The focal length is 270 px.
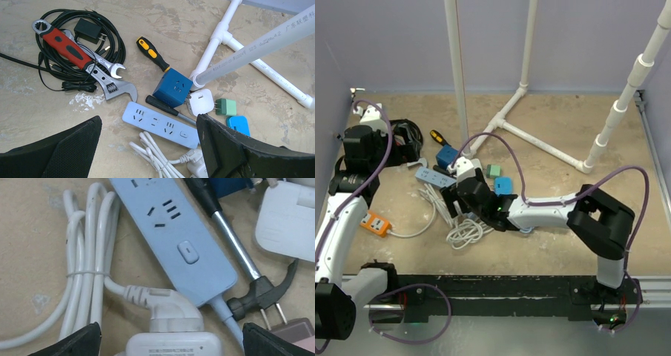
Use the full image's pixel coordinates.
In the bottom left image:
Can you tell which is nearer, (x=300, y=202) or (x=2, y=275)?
(x=300, y=202)

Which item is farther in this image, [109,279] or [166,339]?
[109,279]

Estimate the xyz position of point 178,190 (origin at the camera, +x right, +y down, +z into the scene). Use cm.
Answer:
(1.6, -5.9, 20.9)

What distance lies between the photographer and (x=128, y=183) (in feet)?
0.708

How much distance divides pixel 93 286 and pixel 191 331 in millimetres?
78

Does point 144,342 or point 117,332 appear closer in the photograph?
point 144,342

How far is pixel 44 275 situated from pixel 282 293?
193 mm

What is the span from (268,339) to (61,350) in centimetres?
8.3

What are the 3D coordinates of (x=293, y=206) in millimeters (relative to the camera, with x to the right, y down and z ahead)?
(103, -46, 197)

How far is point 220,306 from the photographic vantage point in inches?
7.45

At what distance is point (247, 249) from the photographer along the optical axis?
0.715 feet

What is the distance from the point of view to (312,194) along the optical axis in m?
0.195

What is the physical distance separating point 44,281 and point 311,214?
0.220 m

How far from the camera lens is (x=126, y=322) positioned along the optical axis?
21.4 cm

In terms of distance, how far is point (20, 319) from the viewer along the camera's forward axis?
226 mm

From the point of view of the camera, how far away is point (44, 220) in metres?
0.248

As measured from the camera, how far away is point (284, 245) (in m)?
0.197
